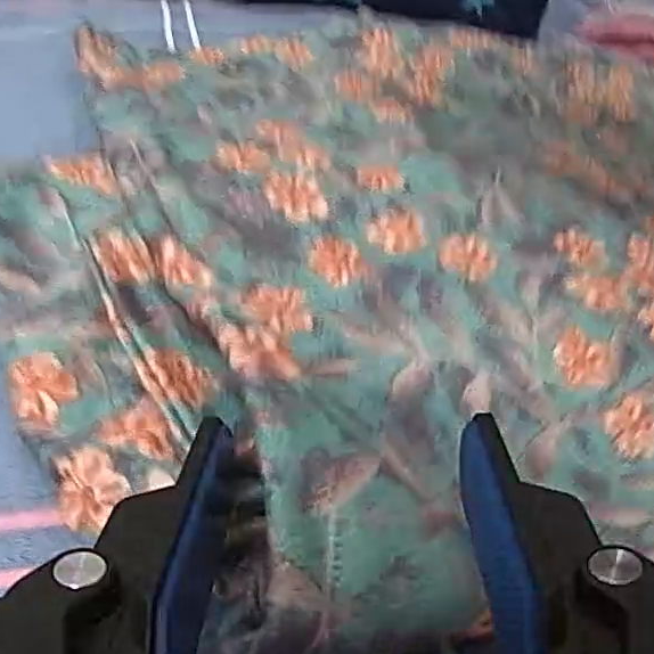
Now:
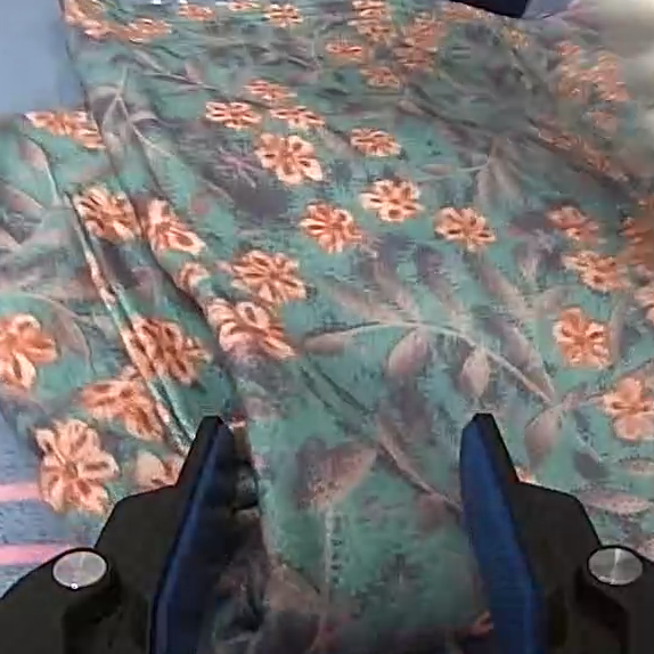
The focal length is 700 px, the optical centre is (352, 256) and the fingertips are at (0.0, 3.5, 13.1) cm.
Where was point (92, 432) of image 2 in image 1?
[106, 456]
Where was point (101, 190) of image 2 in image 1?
[117, 233]
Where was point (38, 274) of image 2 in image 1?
[59, 316]
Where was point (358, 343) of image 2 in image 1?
[362, 370]
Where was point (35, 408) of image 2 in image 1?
[58, 441]
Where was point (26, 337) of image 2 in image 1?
[49, 378]
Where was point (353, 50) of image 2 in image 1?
[361, 85]
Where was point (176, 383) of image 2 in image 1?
[187, 407]
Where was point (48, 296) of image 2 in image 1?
[69, 337]
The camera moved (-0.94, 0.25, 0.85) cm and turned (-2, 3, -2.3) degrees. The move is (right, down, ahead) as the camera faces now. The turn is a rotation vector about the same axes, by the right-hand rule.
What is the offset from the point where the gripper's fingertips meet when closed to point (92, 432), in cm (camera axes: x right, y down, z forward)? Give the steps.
In image 1: (106, 456)
Lens distortion: large, but it mostly cancels out here
Corrected for the turn = (106, 456) rotated by (2, -3, 2.3) degrees = (59, 423)
Disparity in x = 59 - 92 = -33 px
Pixels from centre = 59 - 352 = -293 px
Depth = (focal length * move right - pixels from centre * move ahead) / disparity = (700 * (-0.94) - (-293) * 0.85) / (-33) = (-658 - (-249.05)) / (-33) = -408.95 / (-33) = 12.4 cm
Right of the camera: about -5.0 cm
Down from the camera: about 3.4 cm
Offset = (right, down, depth) - fingertips = (-5.0, 3.4, 12.4) - (0.0, 3.5, 13.1) = (-5.0, -0.1, -0.7) cm
Between the fingers? maybe
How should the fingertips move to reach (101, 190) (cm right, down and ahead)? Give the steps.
In image 1: (117, 233)
Lens distortion: small
Corrected for the turn = (117, 233) rotated by (2, -3, 2.3) degrees = (77, 197)
Disparity in x = 77 - 101 = -24 px
Pixels from centre = 77 - 352 = -275 px
Depth = (focal length * move right - pixels from centre * move ahead) / disparity = (700 * (-0.94) - (-275) * 0.85) / (-24) = (-658 - (-233.75)) / (-24) = -424.25 / (-24) = 17.7 cm
Right of the camera: about -6.7 cm
Down from the camera: about -1.7 cm
Offset = (right, down, depth) - fingertips = (-6.7, -1.7, 17.7) - (0.0, 3.5, 13.1) = (-6.7, -5.2, 4.6) cm
Between the fingers? no
